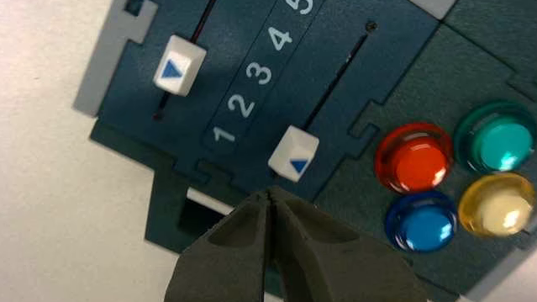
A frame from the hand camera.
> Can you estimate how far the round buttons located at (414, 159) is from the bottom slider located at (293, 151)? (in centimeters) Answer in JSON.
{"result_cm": 5.1}
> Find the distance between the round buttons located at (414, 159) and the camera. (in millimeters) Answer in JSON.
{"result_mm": 149}
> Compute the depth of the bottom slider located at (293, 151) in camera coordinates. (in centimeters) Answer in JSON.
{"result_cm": 14.1}
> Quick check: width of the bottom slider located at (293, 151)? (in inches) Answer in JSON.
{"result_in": 0.6}
